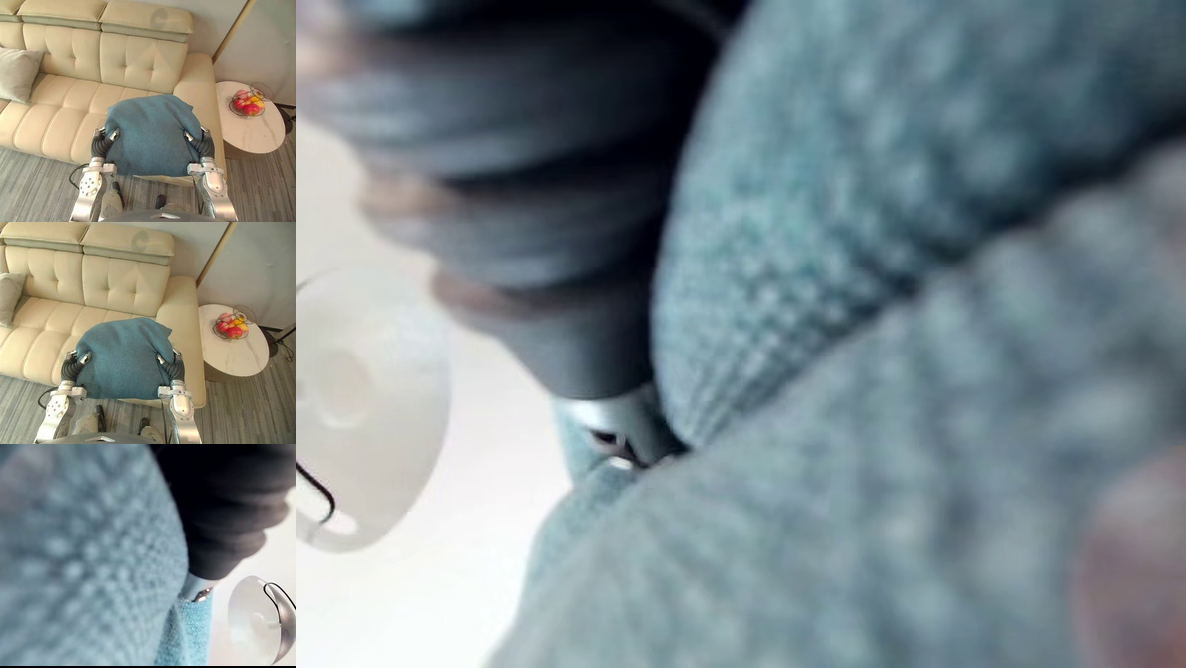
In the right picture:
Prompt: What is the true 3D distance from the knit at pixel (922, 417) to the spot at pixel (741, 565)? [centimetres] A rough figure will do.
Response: Roughly 4 cm

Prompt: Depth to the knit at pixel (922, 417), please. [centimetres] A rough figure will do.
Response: Roughly 5 cm

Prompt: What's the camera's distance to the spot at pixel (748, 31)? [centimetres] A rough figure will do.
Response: Roughly 5 cm

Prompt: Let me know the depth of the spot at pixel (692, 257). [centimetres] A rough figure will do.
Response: Roughly 8 cm

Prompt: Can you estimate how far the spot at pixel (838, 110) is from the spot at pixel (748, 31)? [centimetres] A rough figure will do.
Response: Roughly 2 cm

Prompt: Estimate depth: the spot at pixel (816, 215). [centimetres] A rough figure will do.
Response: Roughly 7 cm

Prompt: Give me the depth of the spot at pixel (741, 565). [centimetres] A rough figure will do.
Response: Roughly 7 cm

